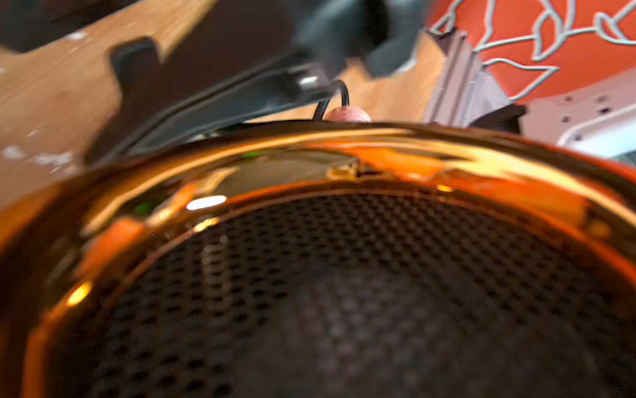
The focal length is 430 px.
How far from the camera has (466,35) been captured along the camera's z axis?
650 mm

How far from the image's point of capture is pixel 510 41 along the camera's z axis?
24.63 inches

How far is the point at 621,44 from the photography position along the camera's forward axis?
55.8 centimetres

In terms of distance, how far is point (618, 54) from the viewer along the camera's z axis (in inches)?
22.40

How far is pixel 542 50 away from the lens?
0.61 m

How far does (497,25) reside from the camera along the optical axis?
0.62m

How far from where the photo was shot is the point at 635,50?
21.88 inches
